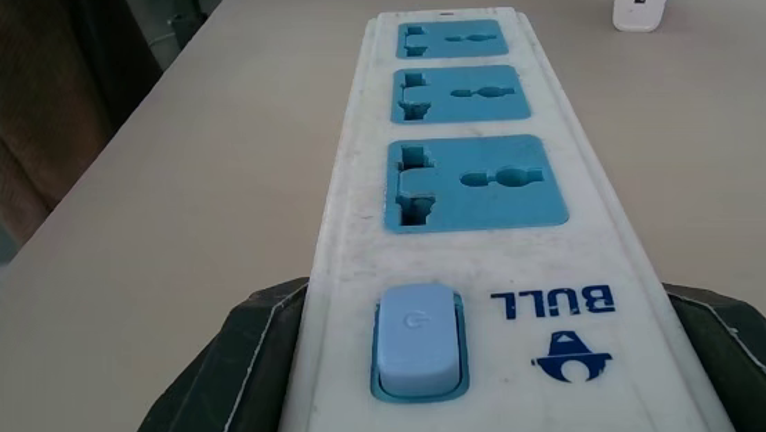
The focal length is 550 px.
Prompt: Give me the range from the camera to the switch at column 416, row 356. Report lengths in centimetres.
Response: 7.0 cm from the camera.

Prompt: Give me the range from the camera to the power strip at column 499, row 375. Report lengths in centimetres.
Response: 7.2 cm from the camera.

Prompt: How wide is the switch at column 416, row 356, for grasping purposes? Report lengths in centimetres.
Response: Close to 1.0 cm.

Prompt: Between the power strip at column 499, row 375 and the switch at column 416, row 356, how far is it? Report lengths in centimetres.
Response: Somewhere around 1.1 cm.

